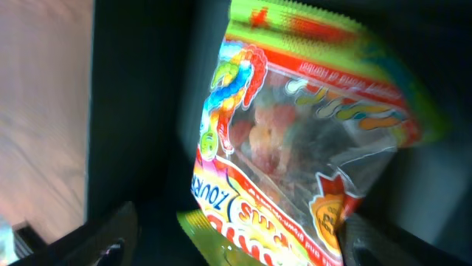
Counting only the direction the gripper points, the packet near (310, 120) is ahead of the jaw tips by 30 mm.
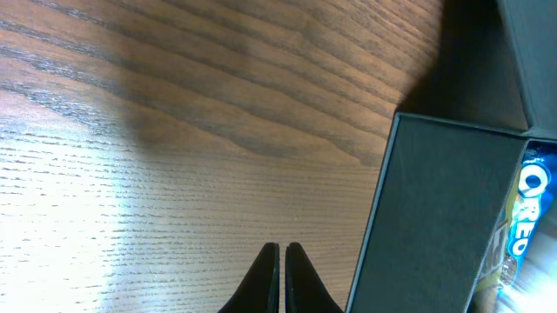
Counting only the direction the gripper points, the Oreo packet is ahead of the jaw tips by 148 mm.
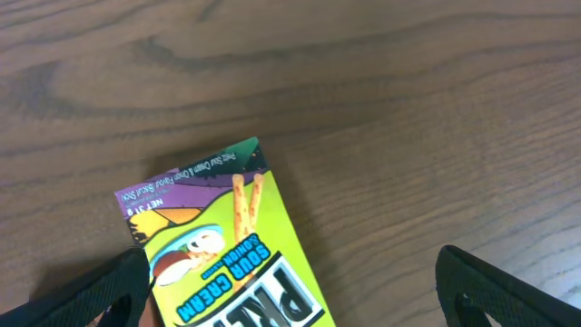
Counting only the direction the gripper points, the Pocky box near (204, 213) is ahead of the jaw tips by 55 mm.
